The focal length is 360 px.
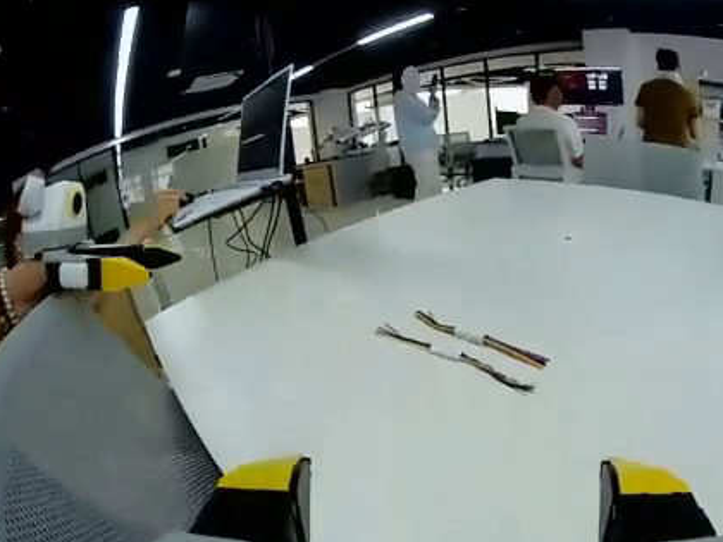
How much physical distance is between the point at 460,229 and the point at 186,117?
655.3 cm

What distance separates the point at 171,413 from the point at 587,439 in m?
0.384

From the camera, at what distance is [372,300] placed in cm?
46.3

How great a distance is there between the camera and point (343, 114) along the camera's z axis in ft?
20.636

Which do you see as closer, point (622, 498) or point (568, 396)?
point (622, 498)

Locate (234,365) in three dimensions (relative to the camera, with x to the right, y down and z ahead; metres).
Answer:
(-0.145, 0.100, 0.381)

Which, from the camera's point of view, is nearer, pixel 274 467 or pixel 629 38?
pixel 274 467

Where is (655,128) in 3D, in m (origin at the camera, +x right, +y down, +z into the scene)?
(1.802, -1.009, 1.650)

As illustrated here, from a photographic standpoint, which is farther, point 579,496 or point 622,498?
point 579,496

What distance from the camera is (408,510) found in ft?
0.590

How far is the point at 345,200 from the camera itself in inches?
207.14

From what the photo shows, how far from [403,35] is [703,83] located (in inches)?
180.61

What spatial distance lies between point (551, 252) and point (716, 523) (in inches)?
18.17

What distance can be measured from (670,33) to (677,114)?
12.107 ft

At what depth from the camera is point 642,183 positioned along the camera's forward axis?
93.8 centimetres

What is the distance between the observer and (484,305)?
15.44 inches

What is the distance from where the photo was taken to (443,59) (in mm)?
5440

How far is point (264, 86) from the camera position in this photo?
0.809m

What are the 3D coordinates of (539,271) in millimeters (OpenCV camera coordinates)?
(237, -3, 446)

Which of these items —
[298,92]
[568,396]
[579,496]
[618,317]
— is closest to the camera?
[579,496]

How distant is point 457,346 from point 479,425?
10.7 centimetres

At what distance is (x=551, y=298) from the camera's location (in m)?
0.372

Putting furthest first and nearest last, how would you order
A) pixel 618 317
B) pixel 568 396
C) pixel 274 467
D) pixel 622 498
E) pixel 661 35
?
pixel 661 35 → pixel 618 317 → pixel 568 396 → pixel 274 467 → pixel 622 498
